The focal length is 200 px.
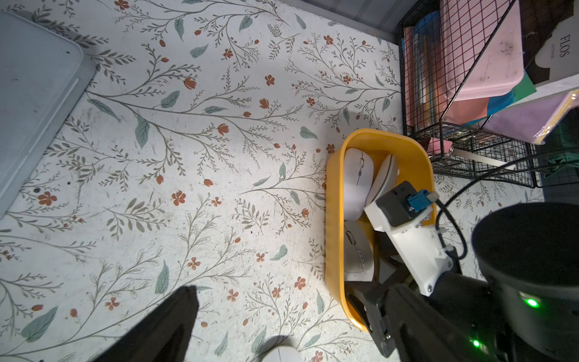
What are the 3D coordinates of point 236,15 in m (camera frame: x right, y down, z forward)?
(-0.082, -0.246, 0.320)

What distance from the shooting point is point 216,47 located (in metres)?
0.30

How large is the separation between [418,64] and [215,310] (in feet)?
1.67

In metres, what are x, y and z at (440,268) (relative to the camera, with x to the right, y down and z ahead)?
(0.140, 0.075, 0.187)

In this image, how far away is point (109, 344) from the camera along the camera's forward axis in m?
0.22

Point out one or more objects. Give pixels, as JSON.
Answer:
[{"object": "mustard-yellow storage box", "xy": [334, 219]}, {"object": "grey-blue lid", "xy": [31, 93]}]

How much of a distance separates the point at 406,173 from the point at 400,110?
13.7 centimetres

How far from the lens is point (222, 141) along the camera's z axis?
0.29 meters

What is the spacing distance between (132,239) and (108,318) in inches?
3.08

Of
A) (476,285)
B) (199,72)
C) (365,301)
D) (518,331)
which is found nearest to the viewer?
(518,331)

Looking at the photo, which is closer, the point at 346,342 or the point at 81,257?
the point at 81,257

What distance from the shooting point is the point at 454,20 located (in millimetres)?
321

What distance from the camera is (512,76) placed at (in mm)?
280

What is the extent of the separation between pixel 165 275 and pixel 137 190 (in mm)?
102

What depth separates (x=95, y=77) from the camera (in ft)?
0.82

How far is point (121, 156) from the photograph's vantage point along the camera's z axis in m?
0.25

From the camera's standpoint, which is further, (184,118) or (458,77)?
(458,77)

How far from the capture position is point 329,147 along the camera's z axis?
1.108 feet
